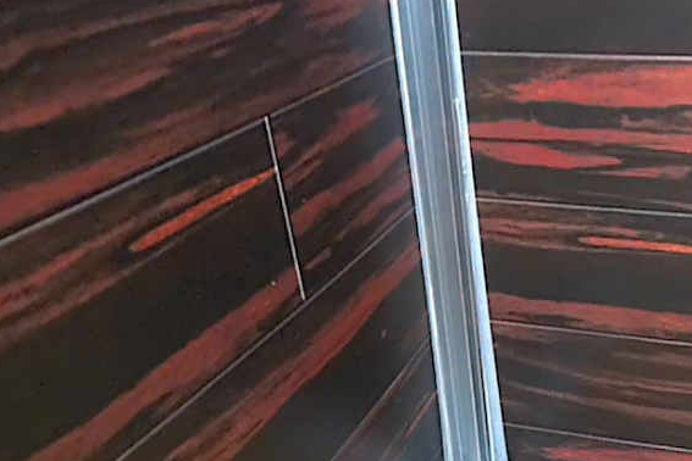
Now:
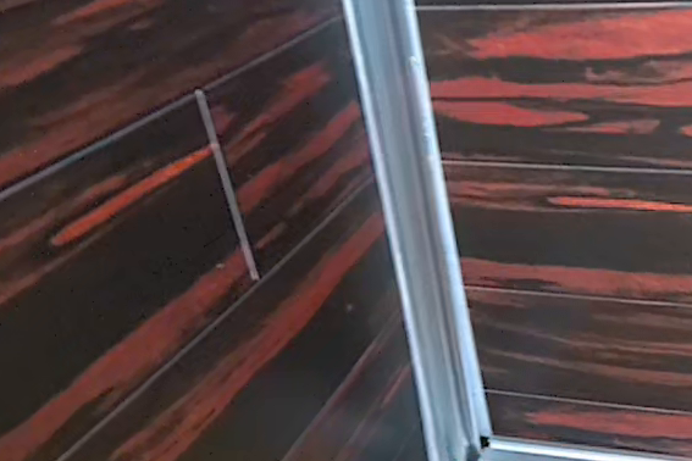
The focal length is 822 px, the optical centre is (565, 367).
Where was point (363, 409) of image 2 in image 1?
[390, 434]
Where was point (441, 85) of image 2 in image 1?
[481, 126]
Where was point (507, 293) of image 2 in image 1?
[532, 328]
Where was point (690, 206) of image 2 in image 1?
out of view
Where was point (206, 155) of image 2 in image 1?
[268, 178]
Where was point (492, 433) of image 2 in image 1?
out of view
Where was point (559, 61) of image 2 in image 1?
[597, 107]
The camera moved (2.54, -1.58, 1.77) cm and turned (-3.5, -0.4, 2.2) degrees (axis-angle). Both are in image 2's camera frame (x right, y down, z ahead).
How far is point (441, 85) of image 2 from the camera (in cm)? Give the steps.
Match in image 1: (481, 126)
Lens distortion: small, but non-square pixels can throw off triangulation
Depth ≈ 61.6 cm
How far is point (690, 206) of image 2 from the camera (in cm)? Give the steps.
Match in image 1: out of view, so can't triangulate
Depth ≈ 61.4 cm
